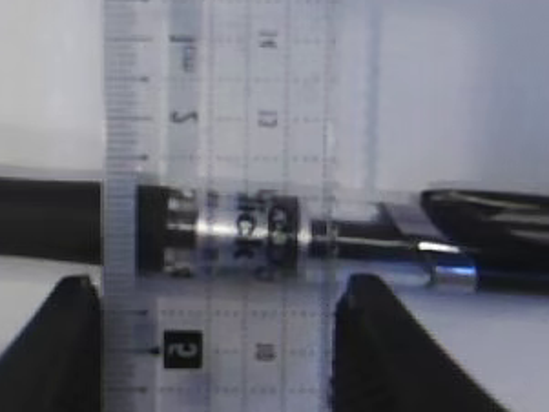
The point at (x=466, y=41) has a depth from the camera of 13.5 centimetres.
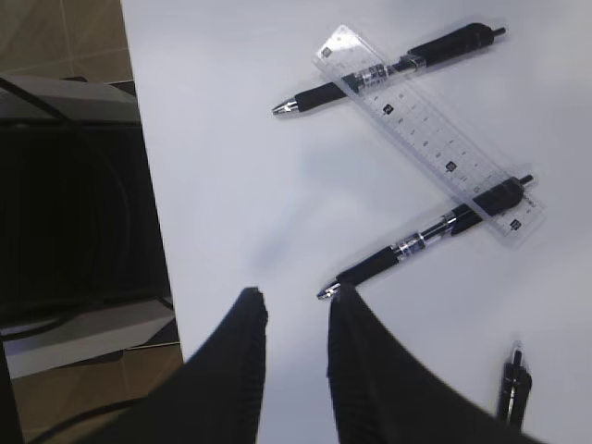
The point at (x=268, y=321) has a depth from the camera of 29.0 centimetres.
